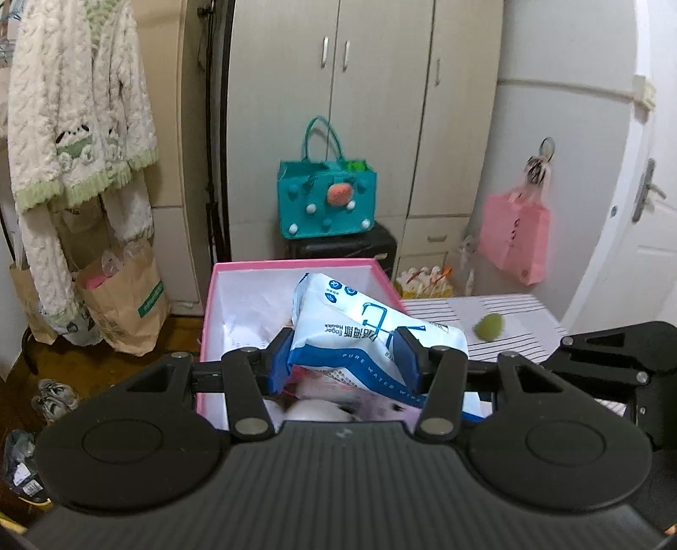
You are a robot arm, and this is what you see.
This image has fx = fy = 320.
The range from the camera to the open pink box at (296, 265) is 39.4 cm.
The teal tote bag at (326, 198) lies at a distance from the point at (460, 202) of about 70.0 cm.
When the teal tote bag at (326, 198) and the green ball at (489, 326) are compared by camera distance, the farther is the teal tote bag.
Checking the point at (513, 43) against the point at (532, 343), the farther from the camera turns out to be the point at (513, 43).
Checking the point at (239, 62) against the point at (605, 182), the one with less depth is the point at (605, 182).
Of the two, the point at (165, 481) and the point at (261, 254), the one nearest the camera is the point at (165, 481).
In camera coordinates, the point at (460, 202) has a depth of 131.5 cm.
